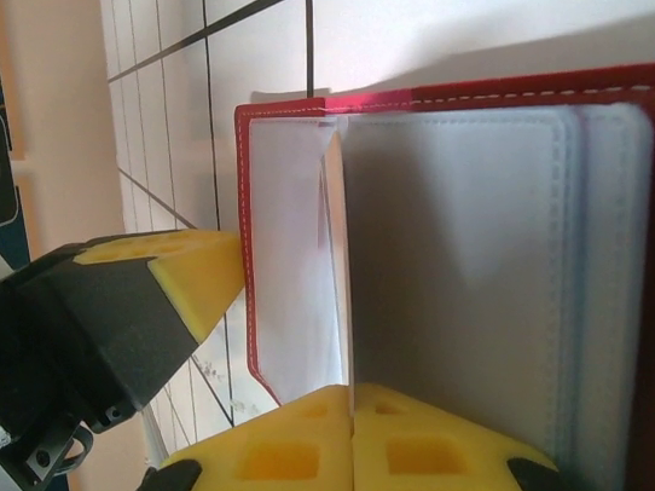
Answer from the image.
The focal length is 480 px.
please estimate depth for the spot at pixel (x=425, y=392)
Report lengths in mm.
Estimated at 96 millimetres.

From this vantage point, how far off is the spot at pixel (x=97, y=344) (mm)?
Depth: 168 millimetres.

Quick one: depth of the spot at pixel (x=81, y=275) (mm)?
163 millimetres from the camera.

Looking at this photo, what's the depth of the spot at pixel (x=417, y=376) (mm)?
I'd estimate 98 millimetres.

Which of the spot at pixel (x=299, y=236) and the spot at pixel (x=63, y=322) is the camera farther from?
The spot at pixel (x=63, y=322).

